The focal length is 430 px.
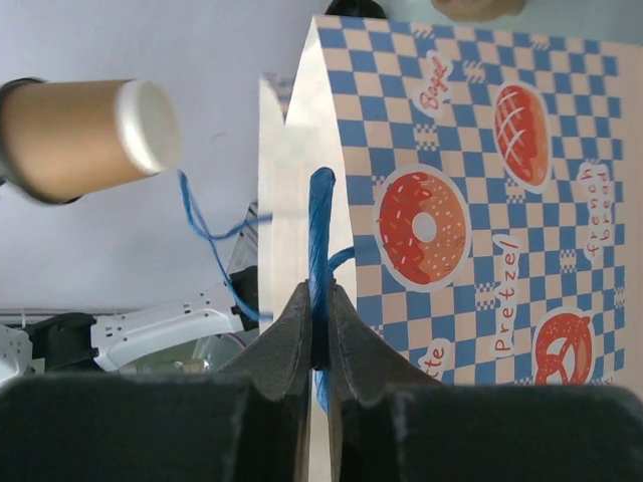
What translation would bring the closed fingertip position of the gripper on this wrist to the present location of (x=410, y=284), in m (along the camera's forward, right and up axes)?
(0.017, 0.035, 0.000)

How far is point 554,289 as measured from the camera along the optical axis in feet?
0.61

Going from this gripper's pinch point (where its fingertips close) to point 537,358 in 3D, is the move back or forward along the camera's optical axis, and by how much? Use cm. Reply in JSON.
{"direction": "forward", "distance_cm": 3.0}

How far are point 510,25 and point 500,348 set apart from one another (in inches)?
17.80

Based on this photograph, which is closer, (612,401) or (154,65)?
(612,401)

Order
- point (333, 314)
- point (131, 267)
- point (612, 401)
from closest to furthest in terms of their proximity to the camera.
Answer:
point (612, 401), point (333, 314), point (131, 267)

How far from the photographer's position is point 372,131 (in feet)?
0.56

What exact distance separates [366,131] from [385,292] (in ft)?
0.21

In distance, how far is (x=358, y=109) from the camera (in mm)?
169

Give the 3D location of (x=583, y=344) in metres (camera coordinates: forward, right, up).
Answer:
(0.188, 0.115, -0.046)

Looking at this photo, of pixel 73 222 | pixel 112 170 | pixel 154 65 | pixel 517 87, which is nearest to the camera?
pixel 517 87

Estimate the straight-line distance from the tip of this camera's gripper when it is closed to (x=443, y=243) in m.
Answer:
0.06

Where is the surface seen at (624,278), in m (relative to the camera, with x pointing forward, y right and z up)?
(0.199, 0.141, -0.018)

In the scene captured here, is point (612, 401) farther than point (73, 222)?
No

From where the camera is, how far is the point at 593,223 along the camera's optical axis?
0.20m

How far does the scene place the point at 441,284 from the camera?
17.1 centimetres

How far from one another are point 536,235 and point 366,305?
85mm

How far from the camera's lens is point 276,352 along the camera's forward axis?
8.5 centimetres

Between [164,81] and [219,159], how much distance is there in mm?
172

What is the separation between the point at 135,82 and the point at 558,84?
246 millimetres

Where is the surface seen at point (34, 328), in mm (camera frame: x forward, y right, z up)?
(561, -373, -114)

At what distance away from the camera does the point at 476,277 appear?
17.6cm

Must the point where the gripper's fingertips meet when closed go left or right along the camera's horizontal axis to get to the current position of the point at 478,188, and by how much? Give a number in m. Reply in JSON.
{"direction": "right", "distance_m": 0.067}

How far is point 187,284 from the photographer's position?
95.1cm

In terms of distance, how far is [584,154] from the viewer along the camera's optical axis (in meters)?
0.20

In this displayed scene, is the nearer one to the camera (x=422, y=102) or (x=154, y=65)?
(x=422, y=102)

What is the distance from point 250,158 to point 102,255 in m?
0.34
